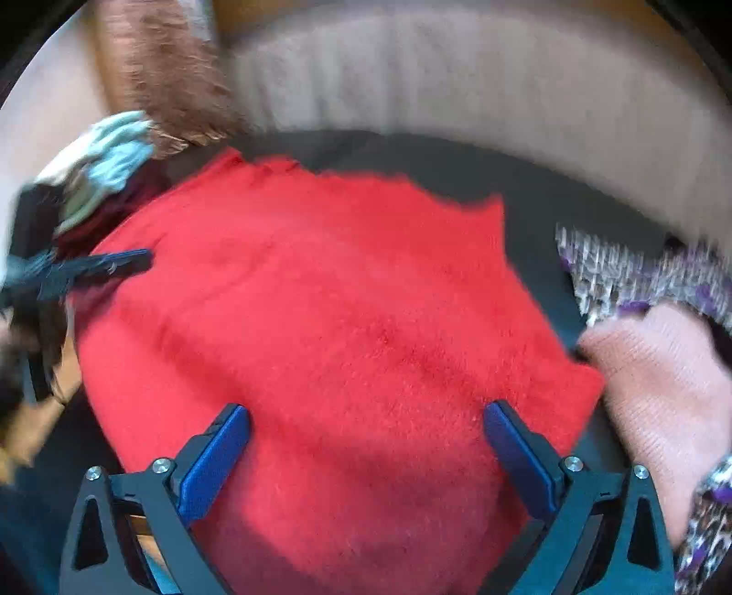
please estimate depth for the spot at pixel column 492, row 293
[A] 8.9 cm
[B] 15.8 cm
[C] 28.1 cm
[B] 15.8 cm
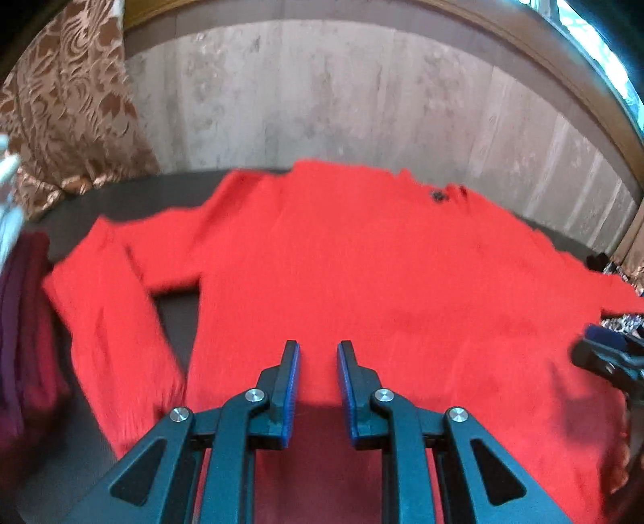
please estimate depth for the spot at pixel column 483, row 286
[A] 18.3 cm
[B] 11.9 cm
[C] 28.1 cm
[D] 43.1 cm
[A] 18.3 cm
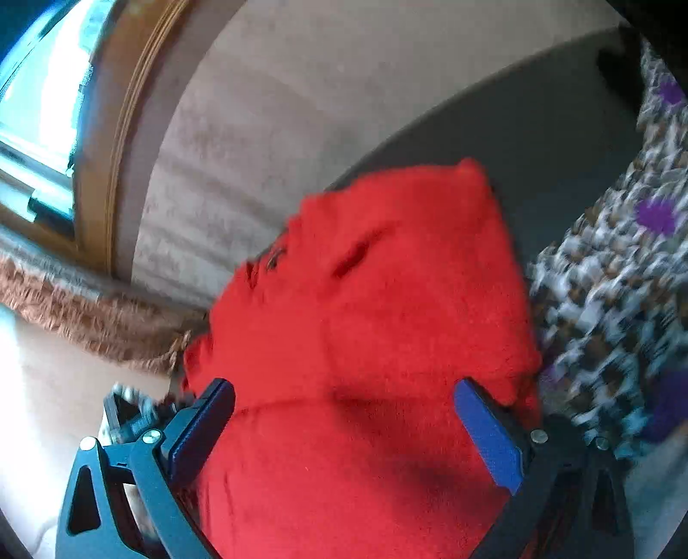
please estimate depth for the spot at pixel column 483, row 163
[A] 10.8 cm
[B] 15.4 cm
[B] 15.4 cm
